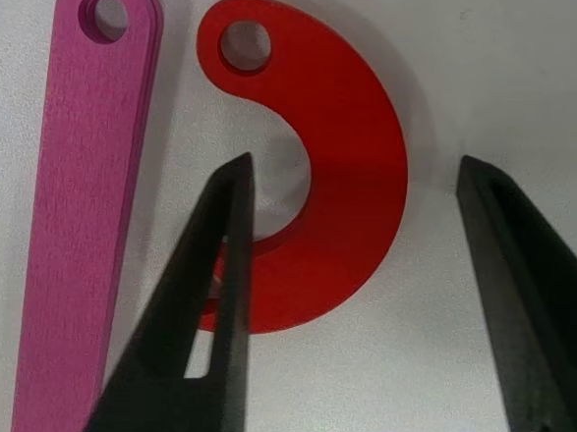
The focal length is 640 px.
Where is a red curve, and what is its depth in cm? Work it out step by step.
Position in the image: (327, 168)
Edges: (281, 2), (342, 303)
Apparent size = √((342 - 281)² + (303 - 2)²) = 307 px
Physical size ≈ 6.1 cm
Depth = focal length · physical size / apparent size = 640 · 6.1 / 307 = 12.7 cm
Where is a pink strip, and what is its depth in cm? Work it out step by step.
Position in the image: (83, 246)
Edges: (31, 235), (125, 248)
Apparent size = √((125 - 31)² + (248 - 235)²) = 95 px
Physical size ≈ 2.0 cm
Depth = focal length · physical size / apparent size = 640 · 2.0 / 95 = 13.5 cm
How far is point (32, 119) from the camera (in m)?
0.129
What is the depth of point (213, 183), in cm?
11.4
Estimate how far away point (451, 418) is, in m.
0.145
